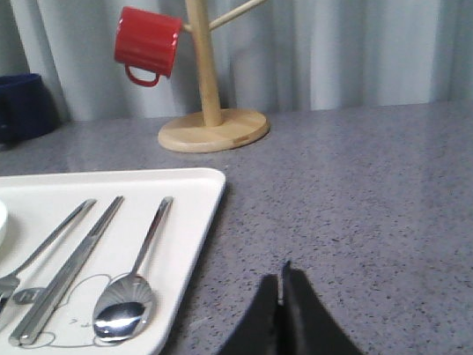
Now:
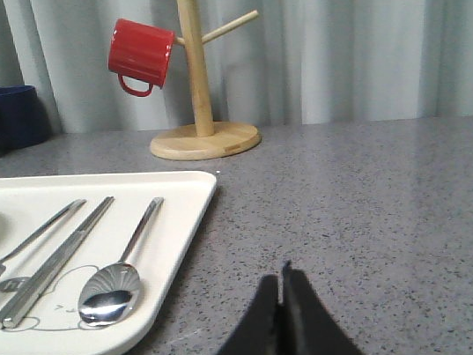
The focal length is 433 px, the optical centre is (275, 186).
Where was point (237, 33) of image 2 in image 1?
[245, 17]
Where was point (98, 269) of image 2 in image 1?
[110, 278]
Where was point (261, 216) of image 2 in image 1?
[270, 217]
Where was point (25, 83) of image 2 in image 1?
[31, 71]
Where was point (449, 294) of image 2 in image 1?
[459, 306]
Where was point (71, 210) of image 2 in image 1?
[82, 212]
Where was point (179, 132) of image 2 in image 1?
[187, 121]
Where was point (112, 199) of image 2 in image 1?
[122, 199]
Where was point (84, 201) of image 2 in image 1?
[95, 201]
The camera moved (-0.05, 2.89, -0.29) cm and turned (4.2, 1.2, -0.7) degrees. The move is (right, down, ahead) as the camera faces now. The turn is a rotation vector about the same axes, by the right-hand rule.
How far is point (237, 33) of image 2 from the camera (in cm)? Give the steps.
In image 1: (245, 17)
Lens distortion: small
Corrected for the turn = (245, 17) rotated by (-4.2, -1.2, 0.7) degrees = (239, 52)
Disparity in y = 52 - 33 = 19 px
Pixels from centre = 52 - 186 = -134 px
Depth = (focal length · move down - pixels from centre · move ahead) / disparity = (433 · 2.89 - (-134) · (-0.29)) / 19 = (1251.37 - 38.86) / 19 = 1212.51 / 19 = 63.8 cm
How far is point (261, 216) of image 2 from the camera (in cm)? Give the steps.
In image 1: (270, 217)
Lens distortion: small
Corrected for the turn = (270, 217) rotated by (-4.2, -1.2, 0.7) degrees = (260, 249)
Disparity in y = 249 - 216 = 33 px
Pixels from centre = 249 - 186 = 63 px
Depth = (focal length · move down - pixels from centre · move ahead) / disparity = (433 · 2.89 - 63 · (-0.29)) / 33 = (1251.37 - (-18.27)) / 33 = 1269.64 / 33 = 38.5 cm
